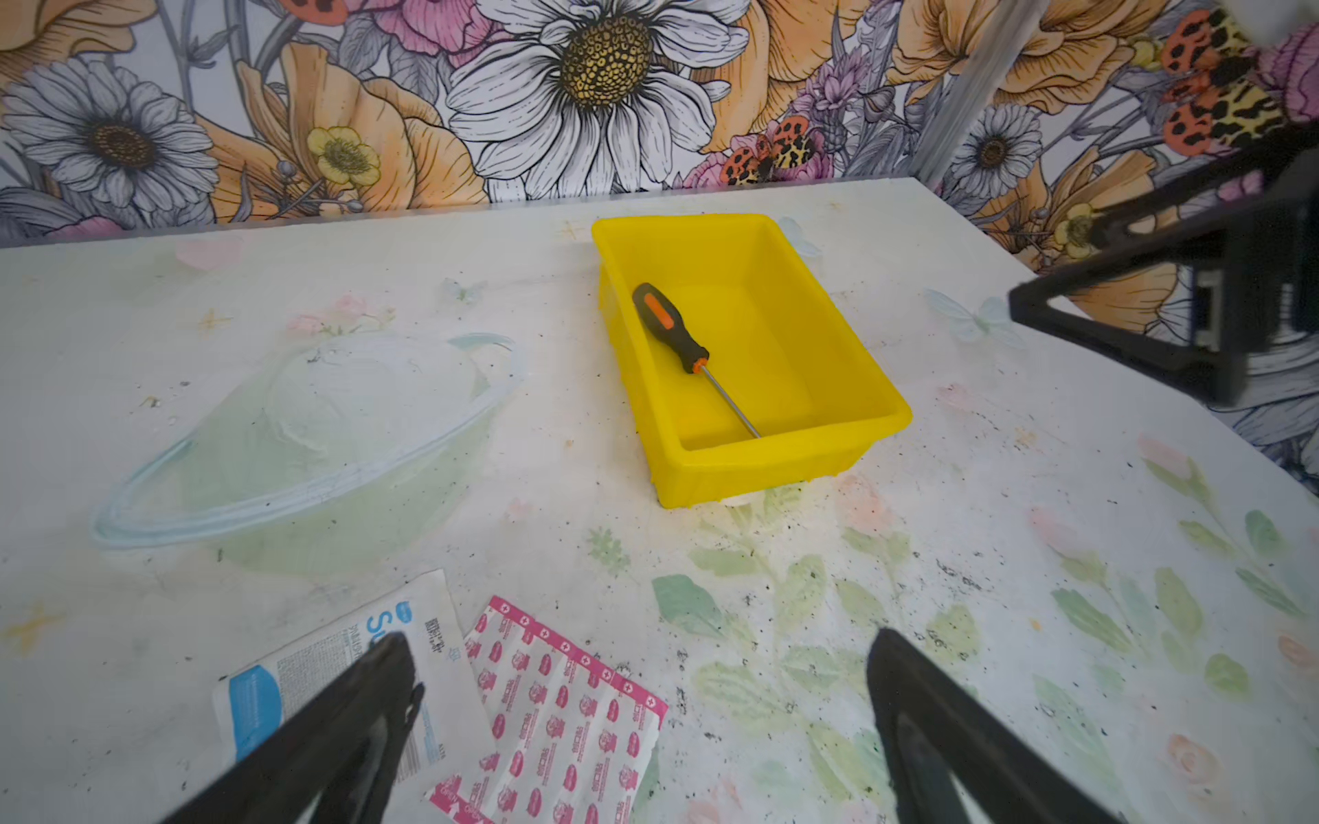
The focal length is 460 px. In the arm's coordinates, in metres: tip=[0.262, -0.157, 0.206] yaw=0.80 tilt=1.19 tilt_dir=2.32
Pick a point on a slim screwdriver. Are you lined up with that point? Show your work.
Slim screwdriver: pixel (661, 316)
Spot straight below the gripper: (592, 769)
Error right in the picture ~ 0.041 m
Error up in the picture ~ 0.306 m
Picture right, in the arm's axes = (cos(yaw), sin(yaw)) = (cos(0.80), sin(0.80)) = (0.697, 0.717)
Picture up, in the arm's axes = (-sin(yaw), cos(yaw)) = (-0.717, 0.697)
Move = error right * picture right + error up * picture up = 0.041 * (0.697, 0.717) + 0.306 * (-0.717, 0.697) = (-0.191, 0.243) m
New position = tip + move = (0.262, -0.157) + (-0.191, 0.243) = (0.071, 0.086) m
Length of the move = sqrt((-0.191)**2 + 0.243**2) = 0.309 m
Lined up (within 0.02 m)? 0.309 >= 0.02, so no
